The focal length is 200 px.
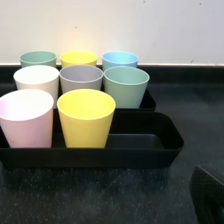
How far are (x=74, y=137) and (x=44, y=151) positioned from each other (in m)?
0.042

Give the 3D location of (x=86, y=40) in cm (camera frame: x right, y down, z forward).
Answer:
(-5.8, -16.1, 44.7)

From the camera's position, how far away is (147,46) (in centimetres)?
48.3

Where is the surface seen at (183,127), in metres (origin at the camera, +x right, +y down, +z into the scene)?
(0.126, 0.029, 0.383)

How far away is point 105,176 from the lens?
0.887 feet

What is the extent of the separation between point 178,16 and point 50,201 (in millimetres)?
445

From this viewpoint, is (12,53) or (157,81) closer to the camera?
(12,53)

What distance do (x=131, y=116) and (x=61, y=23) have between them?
259mm

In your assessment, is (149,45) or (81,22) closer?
(81,22)

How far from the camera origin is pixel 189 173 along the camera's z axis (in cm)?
29.1

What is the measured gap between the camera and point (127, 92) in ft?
1.044

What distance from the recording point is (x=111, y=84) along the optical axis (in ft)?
1.047

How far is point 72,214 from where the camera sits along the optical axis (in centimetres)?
22.0

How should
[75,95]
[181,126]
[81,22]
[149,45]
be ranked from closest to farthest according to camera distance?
[75,95] → [181,126] → [81,22] → [149,45]

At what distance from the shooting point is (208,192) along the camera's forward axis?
0.081 meters

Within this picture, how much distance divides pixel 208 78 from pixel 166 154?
1.138ft

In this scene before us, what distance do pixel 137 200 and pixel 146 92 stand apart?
208mm

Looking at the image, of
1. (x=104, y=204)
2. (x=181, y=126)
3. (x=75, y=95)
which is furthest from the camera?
(x=181, y=126)

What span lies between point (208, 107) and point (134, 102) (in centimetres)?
20.2

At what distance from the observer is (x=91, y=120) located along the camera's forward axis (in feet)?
0.750

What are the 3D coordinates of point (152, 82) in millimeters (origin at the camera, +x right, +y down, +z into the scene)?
(97, -73, 516)

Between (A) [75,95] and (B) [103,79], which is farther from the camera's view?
(B) [103,79]

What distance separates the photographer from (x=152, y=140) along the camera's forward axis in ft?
1.102
